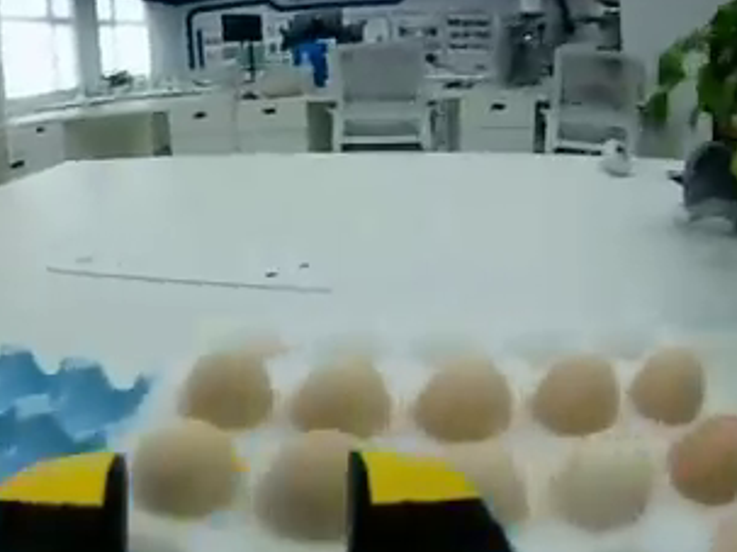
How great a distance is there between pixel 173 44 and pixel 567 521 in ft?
19.899

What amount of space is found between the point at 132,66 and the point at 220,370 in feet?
19.106

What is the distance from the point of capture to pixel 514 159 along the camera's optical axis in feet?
2.986

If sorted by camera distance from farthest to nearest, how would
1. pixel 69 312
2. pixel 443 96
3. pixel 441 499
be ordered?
pixel 443 96 → pixel 69 312 → pixel 441 499

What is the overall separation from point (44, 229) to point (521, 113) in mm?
2295

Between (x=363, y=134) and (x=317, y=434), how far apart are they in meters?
2.397

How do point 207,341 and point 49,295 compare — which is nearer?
point 207,341

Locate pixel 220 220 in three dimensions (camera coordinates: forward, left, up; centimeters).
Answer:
(58.7, 17.6, 6.6)

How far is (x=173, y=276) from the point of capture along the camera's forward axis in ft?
1.415

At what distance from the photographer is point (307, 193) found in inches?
27.80

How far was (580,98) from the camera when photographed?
7.944 feet

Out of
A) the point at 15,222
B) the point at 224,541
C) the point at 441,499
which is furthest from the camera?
the point at 15,222

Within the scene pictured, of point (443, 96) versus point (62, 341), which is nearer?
point (62, 341)

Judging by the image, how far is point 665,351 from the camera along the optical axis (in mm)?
218

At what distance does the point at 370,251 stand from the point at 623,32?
3576 mm

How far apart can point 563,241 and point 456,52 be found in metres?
5.718

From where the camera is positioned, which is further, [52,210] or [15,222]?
[52,210]

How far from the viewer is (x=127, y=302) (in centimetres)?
37.9

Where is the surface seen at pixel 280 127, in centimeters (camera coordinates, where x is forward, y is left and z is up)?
(249.2, 43.2, 75.4)

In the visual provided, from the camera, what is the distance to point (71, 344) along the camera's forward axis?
0.315m

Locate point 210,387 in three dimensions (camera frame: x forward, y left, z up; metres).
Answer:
(0.209, 0.066, -0.049)

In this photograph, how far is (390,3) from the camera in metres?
5.252

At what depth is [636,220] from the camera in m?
0.572
